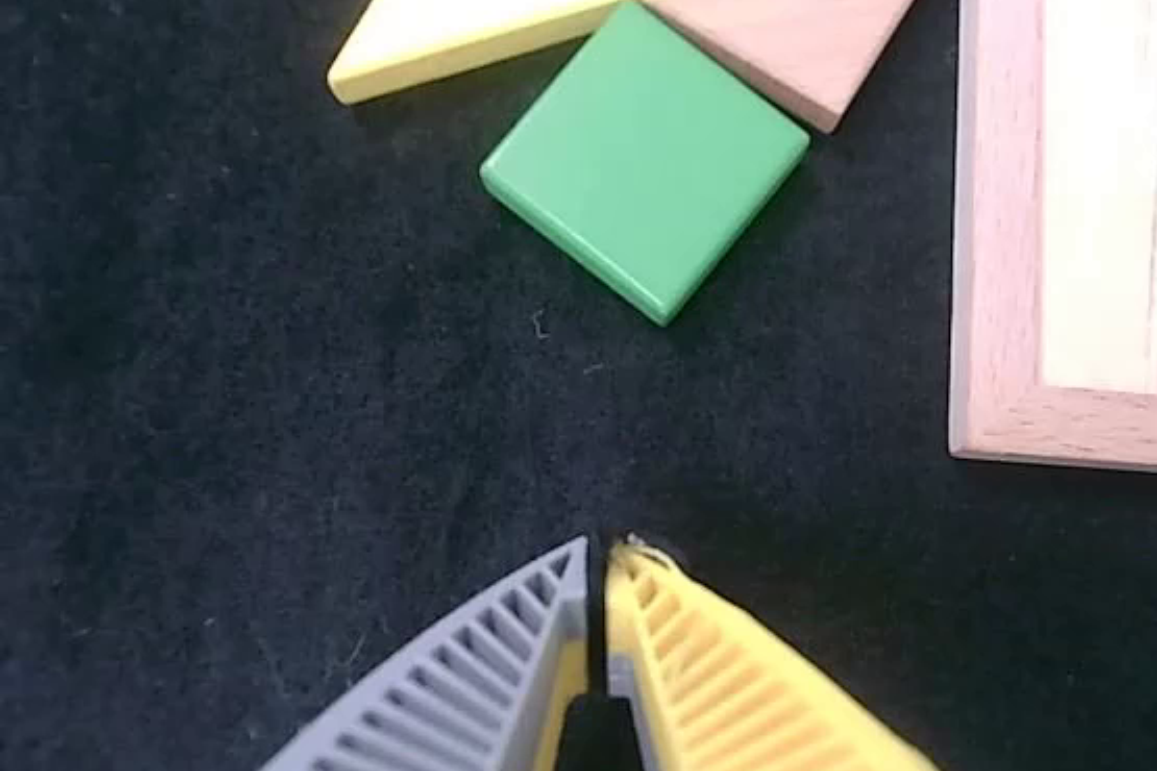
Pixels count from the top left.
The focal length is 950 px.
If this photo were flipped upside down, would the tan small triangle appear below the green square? Yes
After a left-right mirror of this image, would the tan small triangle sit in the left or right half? Left
